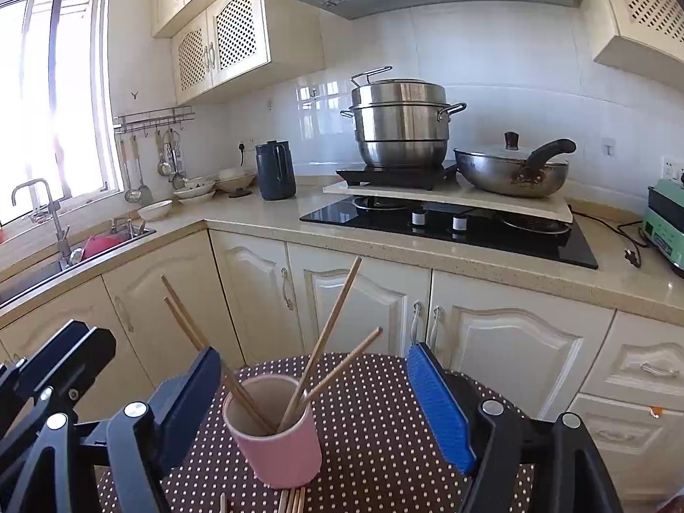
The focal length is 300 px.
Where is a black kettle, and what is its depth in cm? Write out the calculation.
Location: (273, 156)
Endpoints: (257, 172), (292, 168)
Size in pixels = sqrt((292 - 257)**2 + (172 - 168)**2) = 35 px
Physical size ~ 13.8 cm
Distance from the camera = focal length * physical size / size in pixels = 300 * 13.8 / 35 = 118.3 cm
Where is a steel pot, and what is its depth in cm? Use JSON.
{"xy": [508, 170], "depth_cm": 52.2}
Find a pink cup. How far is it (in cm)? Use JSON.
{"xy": [286, 460], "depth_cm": 23.7}
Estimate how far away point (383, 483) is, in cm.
25.4
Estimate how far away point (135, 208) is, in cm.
130.8
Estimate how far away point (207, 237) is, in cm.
106.7
